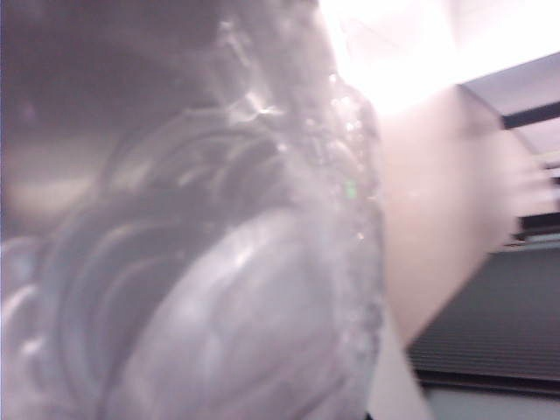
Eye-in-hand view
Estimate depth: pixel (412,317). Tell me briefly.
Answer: 2.46 m from the camera.
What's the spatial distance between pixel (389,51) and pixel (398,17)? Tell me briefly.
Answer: About 0.54 m.
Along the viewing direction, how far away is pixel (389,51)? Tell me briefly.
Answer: 2.95 m or so.
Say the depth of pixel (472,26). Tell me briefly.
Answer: 4.78 m, roughly.
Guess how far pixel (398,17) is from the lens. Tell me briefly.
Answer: Maybe 3.27 m.
